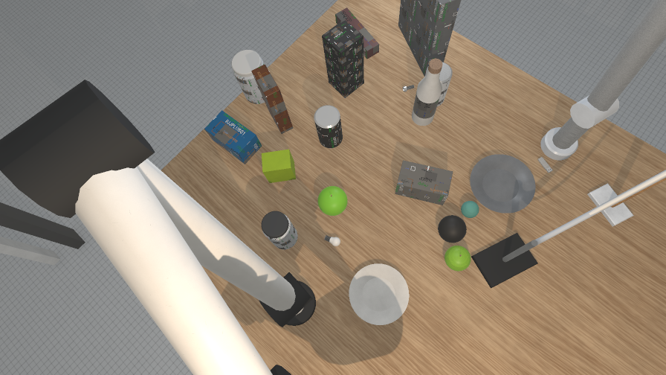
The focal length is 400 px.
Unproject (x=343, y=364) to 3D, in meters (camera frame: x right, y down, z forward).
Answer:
(0.025, 0.403, 0.922)

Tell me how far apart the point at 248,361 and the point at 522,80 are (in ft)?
3.538

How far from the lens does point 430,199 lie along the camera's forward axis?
3.346 ft

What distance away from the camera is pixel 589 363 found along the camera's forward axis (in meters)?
0.884

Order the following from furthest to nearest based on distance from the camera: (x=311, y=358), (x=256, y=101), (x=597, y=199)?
(x=256, y=101), (x=597, y=199), (x=311, y=358)

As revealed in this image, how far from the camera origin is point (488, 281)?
94.7 centimetres

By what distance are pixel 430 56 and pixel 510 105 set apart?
0.263m

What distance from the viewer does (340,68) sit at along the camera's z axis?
41.28 inches

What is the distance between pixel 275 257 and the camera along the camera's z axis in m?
1.020

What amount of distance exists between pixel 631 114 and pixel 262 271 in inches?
89.14

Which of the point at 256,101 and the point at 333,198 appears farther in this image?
the point at 256,101

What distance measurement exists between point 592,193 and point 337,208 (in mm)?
632

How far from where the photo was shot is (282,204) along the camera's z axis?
3.502 feet

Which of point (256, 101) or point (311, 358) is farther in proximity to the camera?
point (256, 101)

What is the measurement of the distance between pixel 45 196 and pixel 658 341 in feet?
3.774

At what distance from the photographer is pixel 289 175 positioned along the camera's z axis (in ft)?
3.485

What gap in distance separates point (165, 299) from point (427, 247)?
0.754 metres

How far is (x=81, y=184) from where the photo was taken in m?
0.315

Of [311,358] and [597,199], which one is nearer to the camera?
[311,358]

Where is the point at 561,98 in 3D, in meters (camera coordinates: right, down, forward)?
(0.629, -0.245, 1.111)

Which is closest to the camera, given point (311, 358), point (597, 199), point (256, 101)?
point (311, 358)

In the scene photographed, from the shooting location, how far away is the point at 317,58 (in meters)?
1.222

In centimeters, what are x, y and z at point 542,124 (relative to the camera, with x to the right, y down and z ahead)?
(56.4, -16.9, 108.9)
